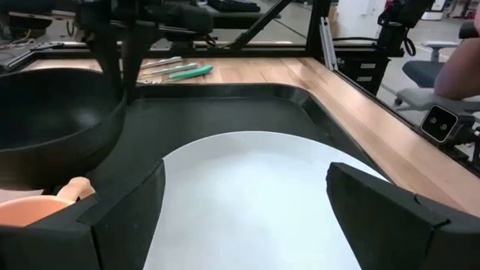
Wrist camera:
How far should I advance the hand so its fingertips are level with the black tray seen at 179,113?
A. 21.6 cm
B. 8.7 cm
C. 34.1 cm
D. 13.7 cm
C. 34.1 cm
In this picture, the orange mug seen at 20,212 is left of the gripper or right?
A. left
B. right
A. left
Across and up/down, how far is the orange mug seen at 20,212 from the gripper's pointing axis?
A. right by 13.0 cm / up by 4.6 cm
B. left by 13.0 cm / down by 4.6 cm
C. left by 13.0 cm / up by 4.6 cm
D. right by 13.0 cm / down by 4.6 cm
B. left by 13.0 cm / down by 4.6 cm
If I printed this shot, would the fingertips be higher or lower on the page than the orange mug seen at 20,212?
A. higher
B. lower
A. higher
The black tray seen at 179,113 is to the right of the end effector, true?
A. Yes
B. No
B. No
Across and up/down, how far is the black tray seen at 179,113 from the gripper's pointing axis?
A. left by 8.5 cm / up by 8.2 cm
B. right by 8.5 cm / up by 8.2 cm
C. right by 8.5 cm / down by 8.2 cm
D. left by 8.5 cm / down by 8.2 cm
D. left by 8.5 cm / down by 8.2 cm
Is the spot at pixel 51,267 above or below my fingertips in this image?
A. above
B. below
B. below
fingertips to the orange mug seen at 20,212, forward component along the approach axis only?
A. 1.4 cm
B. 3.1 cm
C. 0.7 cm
B. 3.1 cm
